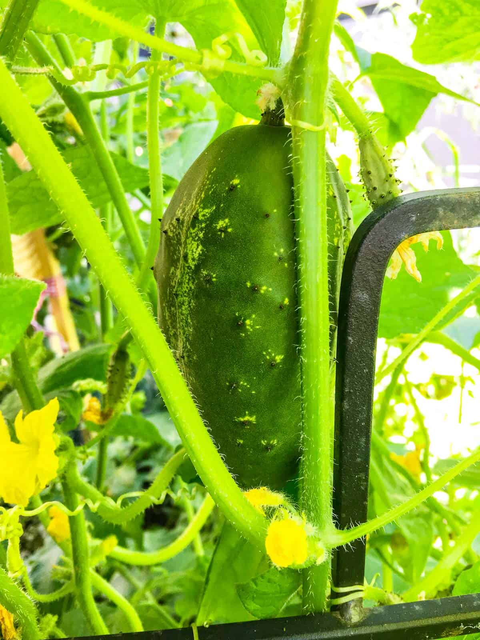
The spiny baby cucumber seen at (244, 293) — depth? Reply in plain English. It's about 24.1 cm away.
Along its longest axis, how long is the spiny baby cucumber seen at (244, 293)? Reply in plain English. Roughly 10.3 cm at its longest.
Determine whether the spiny baby cucumber seen at (244, 293) is wider than 4 cm. True or false? true
What width must the gripper clear to close on the curled tendril seen at (112, 70)? Reply in plain English. Probably around 0.5 cm.
Which is closest to the camera between the green leaf seen at (89, 179) and the yellow flower seen at (410, 255)? Reply in plain English. The nearer one is the yellow flower.
please estimate depth for the curled tendril seen at (112, 70)
Reply in plain English. Its depth is about 25.1 cm.
